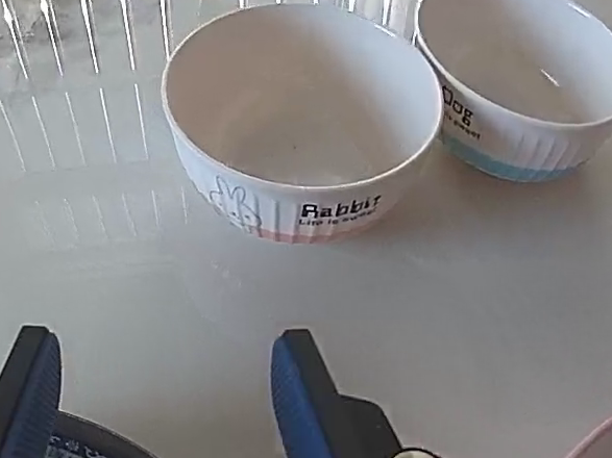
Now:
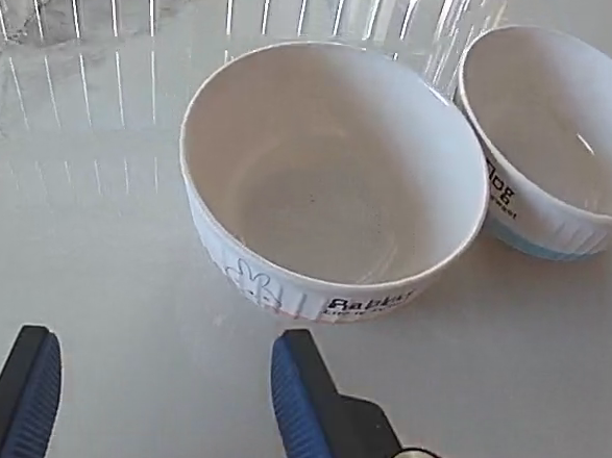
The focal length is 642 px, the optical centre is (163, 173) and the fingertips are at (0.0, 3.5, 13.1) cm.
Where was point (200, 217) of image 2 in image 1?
[184, 149]
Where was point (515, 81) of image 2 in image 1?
[474, 26]
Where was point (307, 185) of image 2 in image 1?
[287, 132]
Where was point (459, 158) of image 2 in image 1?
[412, 81]
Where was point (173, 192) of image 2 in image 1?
[170, 151]
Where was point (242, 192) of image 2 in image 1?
[226, 138]
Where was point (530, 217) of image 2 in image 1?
[491, 135]
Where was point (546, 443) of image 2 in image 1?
[539, 352]
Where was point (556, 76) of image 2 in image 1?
[512, 16]
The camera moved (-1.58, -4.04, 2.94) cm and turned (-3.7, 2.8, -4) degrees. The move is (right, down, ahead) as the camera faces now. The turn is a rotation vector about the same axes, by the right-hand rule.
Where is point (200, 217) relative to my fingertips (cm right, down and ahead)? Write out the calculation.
Same point in image 1: (184, 149)
Lens distortion: small
Corrected for the turn = (184, 149) rotated by (3.7, -2.8, 4) degrees = (156, 108)
Disparity in y = 108 - 217 = -109 px
Pixels from centre = 108 - 173 = -65 px
Depth = (focal length * move down - pixels from centre * move ahead) / disparity = (642 * (-4.04) - (-65) * 2.94) / (-109) = (-2593.68 - (-191.1)) / (-109) = -2402.58 / (-109) = 22.0 cm
Right of the camera = (x - centre x) * depth / focal length = (200 - 163) * 22.0 / 642 = 1.3 cm
Down from the camera = (y - centre y) * depth / focal length = (217 - 173) * 22.0 / 642 = 1.5 cm
From the fingertips = (right, down, depth) - fingertips = (1.3, 1.5, 22.0) - (0.0, 3.5, 13.1) = (1.3, -2.0, 8.9) cm
If I closed now, would that point be between the fingertips? no
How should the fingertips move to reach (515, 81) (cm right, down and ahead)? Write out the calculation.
Same point in image 1: (474, 26)
Lens distortion: significant, but it mostly cancels in the depth
Corrected for the turn = (474, 26) rotated by (3.7, -2.8, 4) degrees = (451, 7)
Disparity in y = 7 - 81 = -74 px
Pixels from centre = 7 - 173 = -166 px
Depth = (focal length * move down - pixels from centre * move ahead) / disparity = (642 * (-4.04) - (-166) * 2.94) / (-74) = (-2593.68 - (-488.04)) / (-74) = -2105.64 / (-74) = 28.5 cm
Right of the camera ≈ 17.7 cm
Down from the camera ≈ -4.6 cm
From the fingertips = (right, down, depth) - fingertips = (17.7, -4.6, 28.5) - (0.0, 3.5, 13.1) = (17.7, -8.1, 15.4) cm
If I closed now, would that point be between the fingertips? no
